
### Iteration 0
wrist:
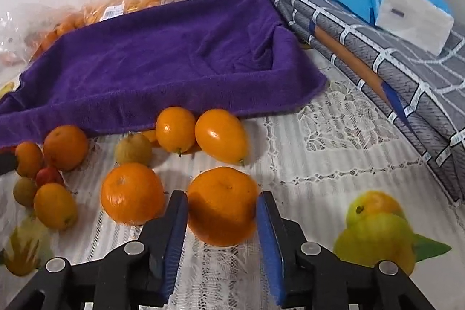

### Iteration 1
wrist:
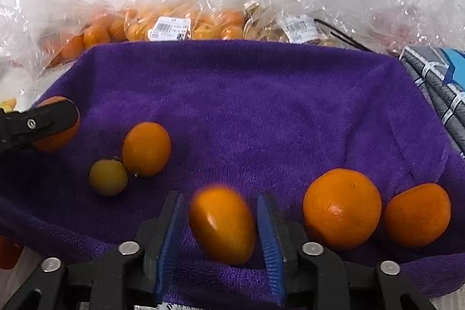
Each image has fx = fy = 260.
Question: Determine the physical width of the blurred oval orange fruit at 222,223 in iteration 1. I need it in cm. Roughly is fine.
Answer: 3 cm.

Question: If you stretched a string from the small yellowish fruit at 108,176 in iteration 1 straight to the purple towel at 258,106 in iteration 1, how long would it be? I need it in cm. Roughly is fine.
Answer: 13 cm.

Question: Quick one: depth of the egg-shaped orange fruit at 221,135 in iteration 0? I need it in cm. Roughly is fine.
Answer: 17 cm.

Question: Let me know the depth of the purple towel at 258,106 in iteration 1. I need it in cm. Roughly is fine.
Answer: 22 cm.

